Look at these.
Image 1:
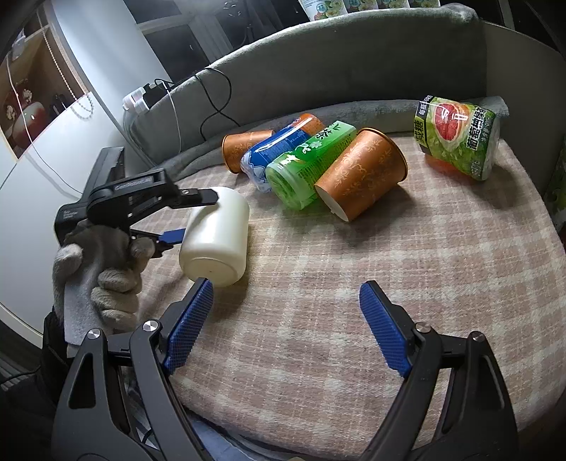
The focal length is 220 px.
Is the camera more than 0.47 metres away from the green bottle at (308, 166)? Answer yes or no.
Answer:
No
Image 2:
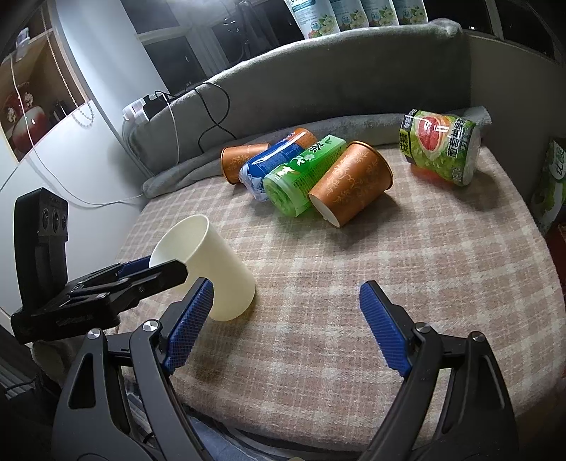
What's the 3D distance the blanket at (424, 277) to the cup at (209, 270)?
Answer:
Around 0.192 metres
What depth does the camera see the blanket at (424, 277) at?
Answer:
Around 0.167 metres
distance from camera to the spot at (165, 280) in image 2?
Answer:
Around 0.133 metres
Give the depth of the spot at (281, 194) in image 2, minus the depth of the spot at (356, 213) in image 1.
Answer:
0.056 metres
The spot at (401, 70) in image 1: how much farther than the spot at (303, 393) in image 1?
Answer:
Around 0.104 metres
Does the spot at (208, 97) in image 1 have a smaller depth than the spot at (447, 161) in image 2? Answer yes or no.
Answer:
No
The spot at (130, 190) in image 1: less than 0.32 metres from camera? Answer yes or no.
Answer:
Yes
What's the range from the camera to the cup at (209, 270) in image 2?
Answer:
Around 0.172 metres
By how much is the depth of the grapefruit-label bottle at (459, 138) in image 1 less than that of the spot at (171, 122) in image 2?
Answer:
0.271 metres
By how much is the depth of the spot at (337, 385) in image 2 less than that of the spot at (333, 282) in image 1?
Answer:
0.052 metres
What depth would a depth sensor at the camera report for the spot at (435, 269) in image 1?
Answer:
Around 0.152 metres
